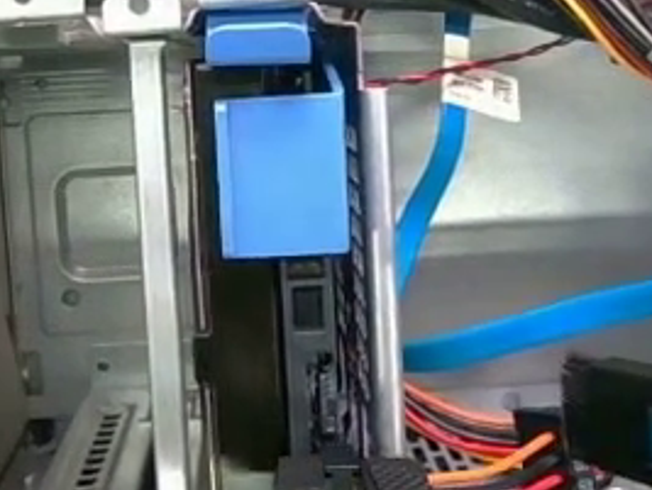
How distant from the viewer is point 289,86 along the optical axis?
0.16 metres

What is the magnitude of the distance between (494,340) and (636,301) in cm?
3.0

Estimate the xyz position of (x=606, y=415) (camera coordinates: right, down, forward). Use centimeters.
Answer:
(3.5, 2.1, 12.6)

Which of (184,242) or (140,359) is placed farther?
(140,359)

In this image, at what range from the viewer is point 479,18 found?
0.822 ft

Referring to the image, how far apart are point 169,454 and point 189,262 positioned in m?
0.03

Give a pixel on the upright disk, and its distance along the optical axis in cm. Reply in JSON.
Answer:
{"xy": [284, 266], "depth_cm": 16.3}

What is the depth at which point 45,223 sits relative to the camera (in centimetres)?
30.5

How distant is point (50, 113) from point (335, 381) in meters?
0.17

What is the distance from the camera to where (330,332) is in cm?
16.7

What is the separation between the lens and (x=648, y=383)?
0.12m

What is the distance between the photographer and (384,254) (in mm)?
170

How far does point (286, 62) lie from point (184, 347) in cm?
5.2

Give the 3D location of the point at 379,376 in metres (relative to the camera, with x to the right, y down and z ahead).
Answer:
(0.009, 0.023, 0.174)

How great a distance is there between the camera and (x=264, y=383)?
0.17 m

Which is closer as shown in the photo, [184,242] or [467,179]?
[184,242]

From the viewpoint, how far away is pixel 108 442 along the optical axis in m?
0.28

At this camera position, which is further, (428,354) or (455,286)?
(455,286)
